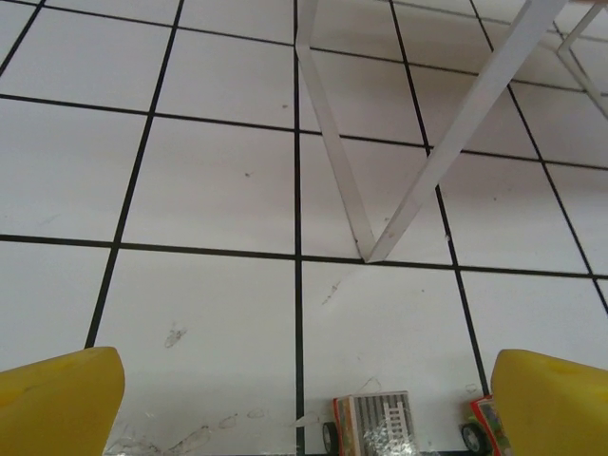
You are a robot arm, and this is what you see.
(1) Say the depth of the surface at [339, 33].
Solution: 339 mm
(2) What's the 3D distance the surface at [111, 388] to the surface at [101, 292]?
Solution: 112 mm
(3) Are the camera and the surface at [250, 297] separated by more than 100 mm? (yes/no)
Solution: yes
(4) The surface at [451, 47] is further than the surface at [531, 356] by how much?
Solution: 277 mm
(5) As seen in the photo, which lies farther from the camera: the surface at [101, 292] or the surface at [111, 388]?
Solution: the surface at [101, 292]
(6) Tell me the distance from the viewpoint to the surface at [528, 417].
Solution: 79 mm
